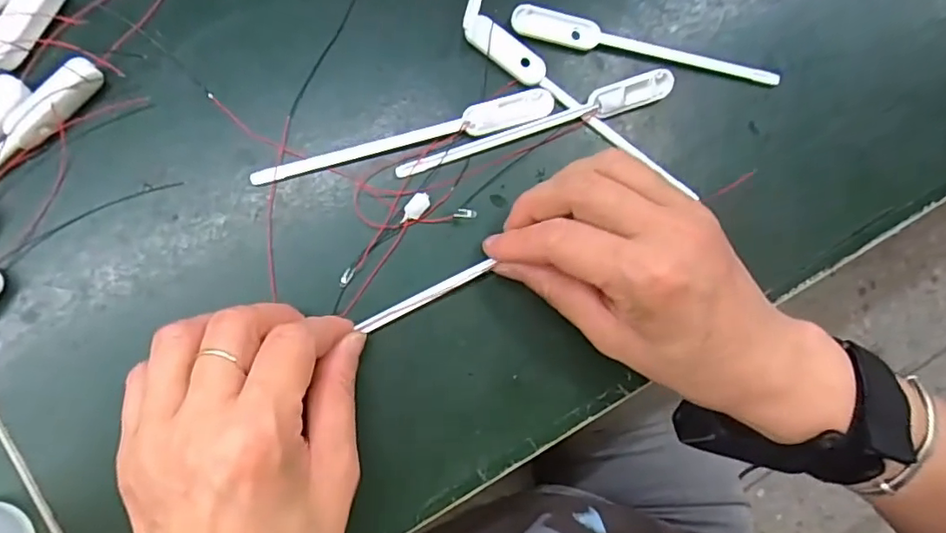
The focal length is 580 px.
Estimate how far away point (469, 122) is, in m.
0.272
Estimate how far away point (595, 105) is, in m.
0.279
